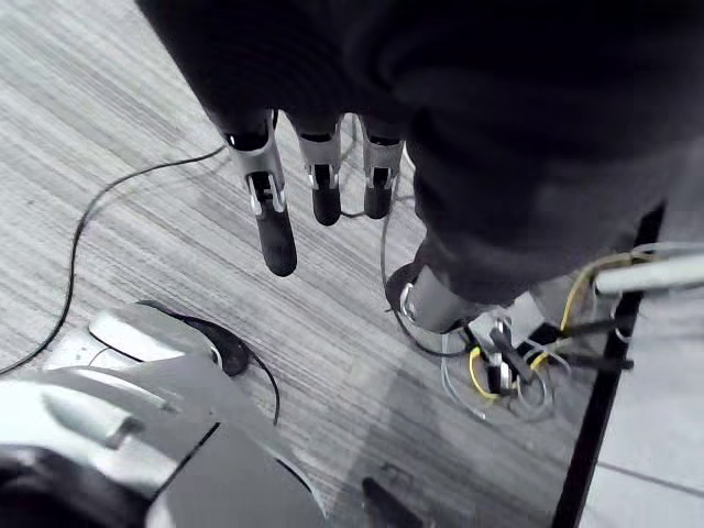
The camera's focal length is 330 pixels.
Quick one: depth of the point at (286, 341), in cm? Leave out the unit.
59
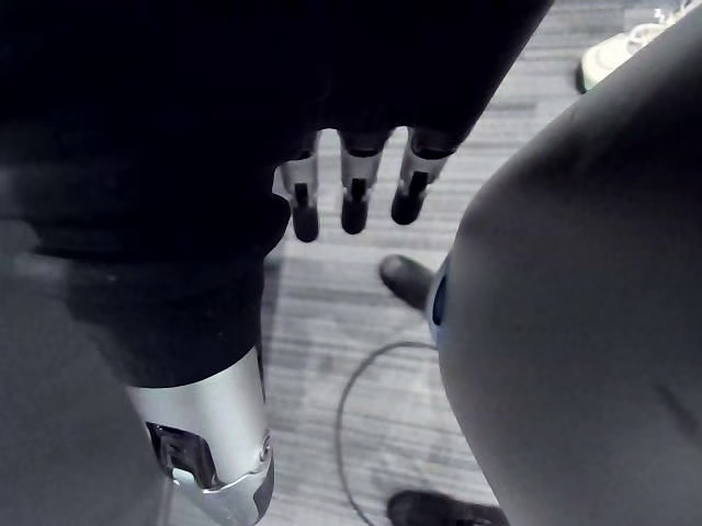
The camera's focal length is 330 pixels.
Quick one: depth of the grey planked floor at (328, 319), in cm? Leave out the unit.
60
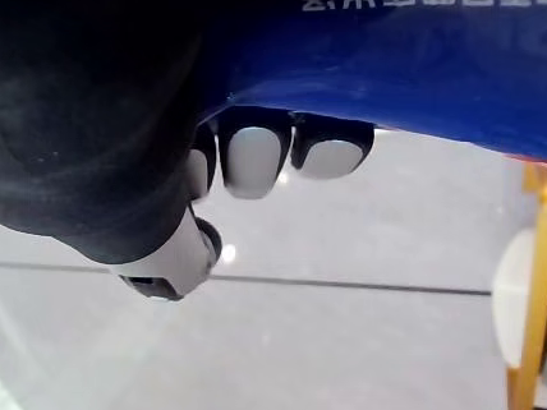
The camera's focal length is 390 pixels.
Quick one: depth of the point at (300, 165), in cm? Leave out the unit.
11
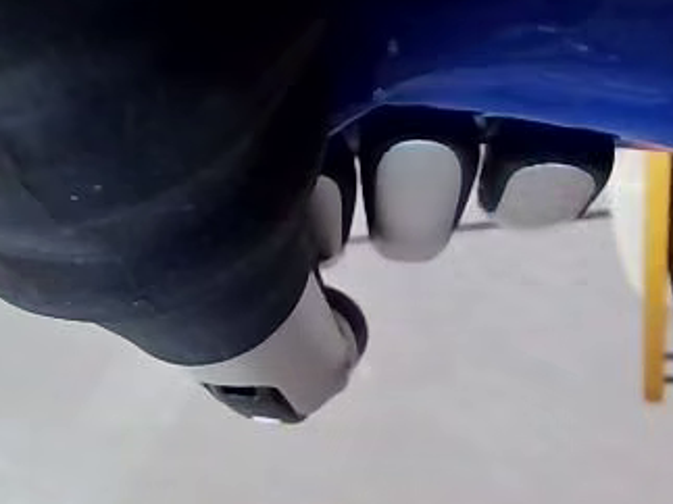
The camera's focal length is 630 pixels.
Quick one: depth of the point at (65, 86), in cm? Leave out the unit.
5
